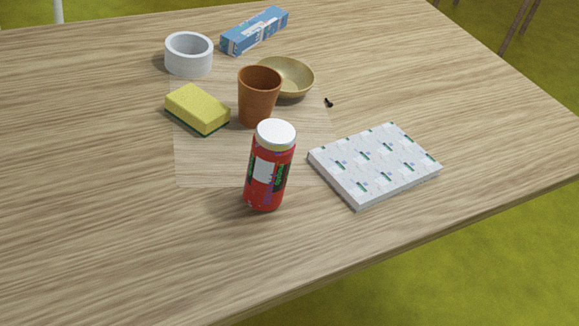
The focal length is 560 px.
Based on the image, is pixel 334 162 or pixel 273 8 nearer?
pixel 334 162

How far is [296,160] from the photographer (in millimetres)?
971

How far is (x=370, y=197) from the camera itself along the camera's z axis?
2.985 ft

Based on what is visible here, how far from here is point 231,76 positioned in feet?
3.671

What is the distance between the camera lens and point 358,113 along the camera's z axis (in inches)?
43.58

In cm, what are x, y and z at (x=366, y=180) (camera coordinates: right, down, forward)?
(12.9, 2.9, 93.9)

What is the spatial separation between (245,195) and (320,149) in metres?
0.181

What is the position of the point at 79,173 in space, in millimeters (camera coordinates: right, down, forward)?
(-325, 16, 861)

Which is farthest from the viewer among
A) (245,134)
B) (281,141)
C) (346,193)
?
(245,134)

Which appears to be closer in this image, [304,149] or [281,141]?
[281,141]

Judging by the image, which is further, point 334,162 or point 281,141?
point 334,162

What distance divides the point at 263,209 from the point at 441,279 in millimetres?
935

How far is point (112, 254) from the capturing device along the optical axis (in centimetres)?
76.5

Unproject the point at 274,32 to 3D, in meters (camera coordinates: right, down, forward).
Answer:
(-0.034, -0.297, 1.265)

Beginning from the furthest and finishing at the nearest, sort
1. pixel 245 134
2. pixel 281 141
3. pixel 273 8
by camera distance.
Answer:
pixel 273 8 > pixel 245 134 > pixel 281 141

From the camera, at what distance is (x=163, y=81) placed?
3.507 ft

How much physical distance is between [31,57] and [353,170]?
2.091ft

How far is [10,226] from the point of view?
76.9 centimetres

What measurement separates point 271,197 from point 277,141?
0.351ft

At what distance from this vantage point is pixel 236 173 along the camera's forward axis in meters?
0.923

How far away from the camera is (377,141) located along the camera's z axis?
40.12 inches

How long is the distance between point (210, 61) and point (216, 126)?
0.614 feet

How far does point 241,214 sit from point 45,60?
50.8 cm
